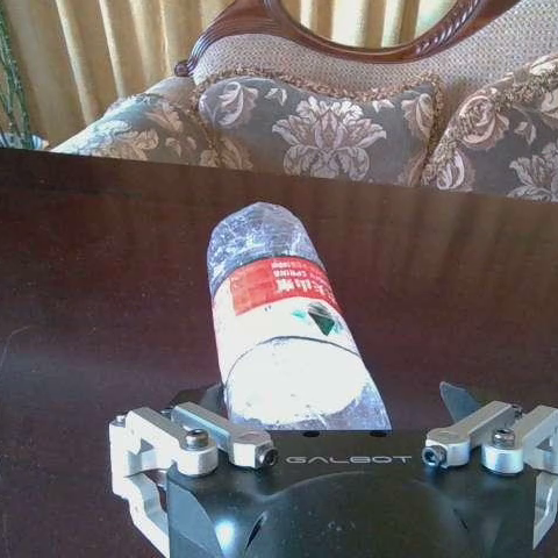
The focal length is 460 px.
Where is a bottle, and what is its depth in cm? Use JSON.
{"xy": [294, 374], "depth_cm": 18.0}
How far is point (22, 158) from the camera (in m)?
0.454
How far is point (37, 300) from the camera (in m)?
0.289
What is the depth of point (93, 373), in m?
0.246
